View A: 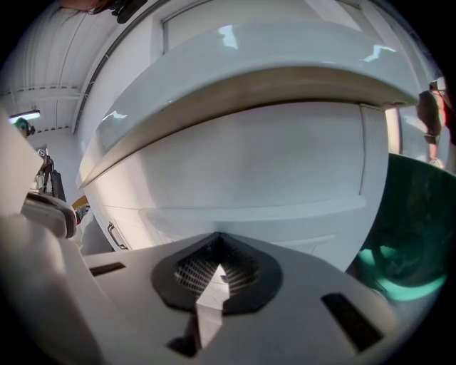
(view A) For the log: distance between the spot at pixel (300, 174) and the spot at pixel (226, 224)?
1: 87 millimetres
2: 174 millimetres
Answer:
1
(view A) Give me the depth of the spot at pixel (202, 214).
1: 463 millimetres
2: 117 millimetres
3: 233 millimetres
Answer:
2
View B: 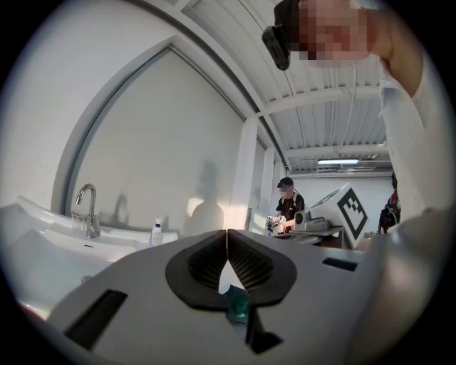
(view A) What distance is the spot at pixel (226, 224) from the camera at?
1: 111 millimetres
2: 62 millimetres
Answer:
1
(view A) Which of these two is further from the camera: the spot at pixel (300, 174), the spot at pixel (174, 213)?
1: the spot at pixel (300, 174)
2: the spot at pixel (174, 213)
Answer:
2
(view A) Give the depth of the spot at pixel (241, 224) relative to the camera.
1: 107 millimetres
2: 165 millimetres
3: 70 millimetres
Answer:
1
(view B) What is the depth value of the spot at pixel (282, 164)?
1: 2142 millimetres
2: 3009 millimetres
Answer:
2
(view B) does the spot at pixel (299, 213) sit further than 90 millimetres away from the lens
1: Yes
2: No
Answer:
1
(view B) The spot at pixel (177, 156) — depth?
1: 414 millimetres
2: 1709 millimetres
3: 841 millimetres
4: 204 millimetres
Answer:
3
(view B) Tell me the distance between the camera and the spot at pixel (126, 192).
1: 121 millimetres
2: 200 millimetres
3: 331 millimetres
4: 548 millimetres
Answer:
4
